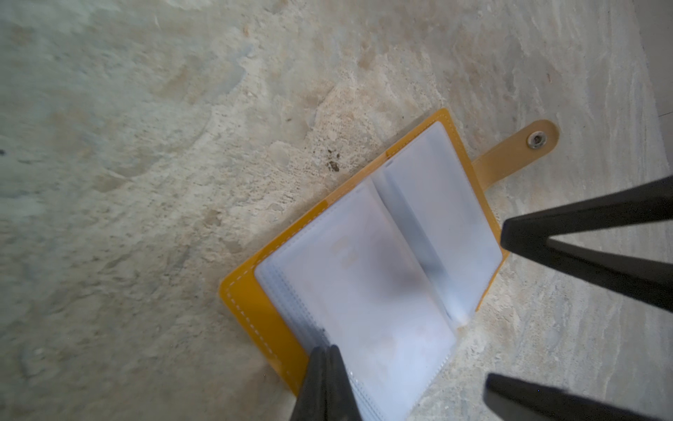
<question>What distance separates the surface at (352, 365) from the camera?</question>
<answer>About 10.2cm.</answer>
<question>From the camera's point of view, which is nearer: the surface at (546, 322) or the surface at (52, 252)?</question>
<answer>The surface at (52, 252), by the look of it.</answer>
<question>Let me know whether the surface at (481, 330) is farther from the camera than 6.3cm. True or false?</question>
<answer>true</answer>
